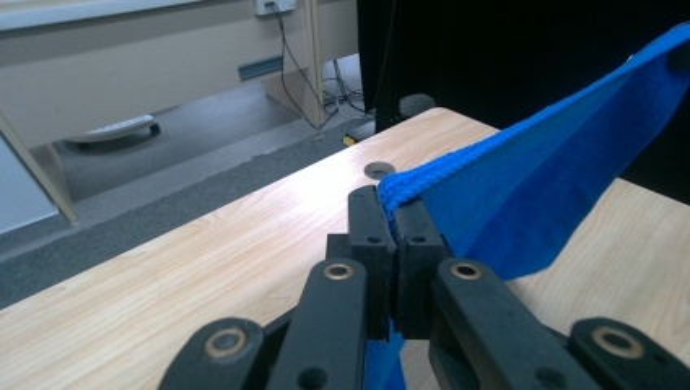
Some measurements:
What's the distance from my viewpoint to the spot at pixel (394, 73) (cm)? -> 158.2 cm
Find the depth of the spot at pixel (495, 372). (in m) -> 0.048 m
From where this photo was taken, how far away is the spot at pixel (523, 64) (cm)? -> 122.6 cm
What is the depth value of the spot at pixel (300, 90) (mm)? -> 1838 mm
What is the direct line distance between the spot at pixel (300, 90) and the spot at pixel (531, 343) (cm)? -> 189.4 cm
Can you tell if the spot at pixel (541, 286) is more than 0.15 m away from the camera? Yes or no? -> yes
